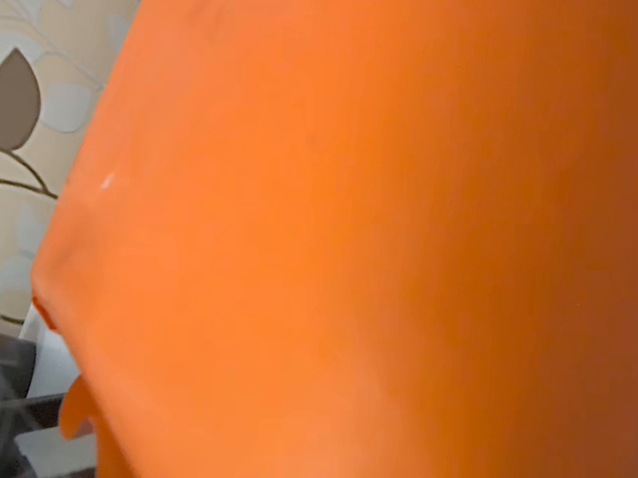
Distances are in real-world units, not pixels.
The distance from the spot at (33, 218) to the spot at (41, 40) is two hundred four millimetres.
The distance from the spot at (62, 125) to the spot at (16, 171) is seventy-eight millimetres.
The distance from the spot at (17, 277) to the spot at (38, 112) is one hundred eighty-seven millimetres.
